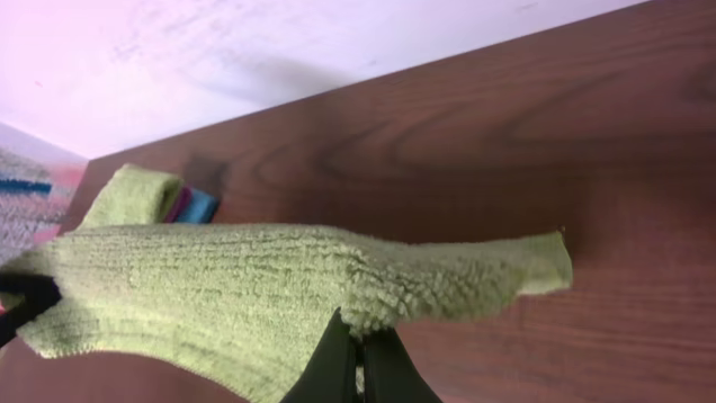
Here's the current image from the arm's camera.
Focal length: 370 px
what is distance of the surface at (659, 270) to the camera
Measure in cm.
It's 23.0 centimeters away.
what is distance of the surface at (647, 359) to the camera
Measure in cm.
It's 21.8 centimeters away.
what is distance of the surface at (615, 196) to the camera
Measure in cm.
It's 25.6 centimeters away.
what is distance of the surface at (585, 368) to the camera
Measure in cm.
It's 23.1 centimeters away.
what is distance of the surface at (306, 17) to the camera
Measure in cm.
It's 38.1 centimeters away.
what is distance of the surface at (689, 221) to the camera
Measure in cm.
It's 23.0 centimeters away.
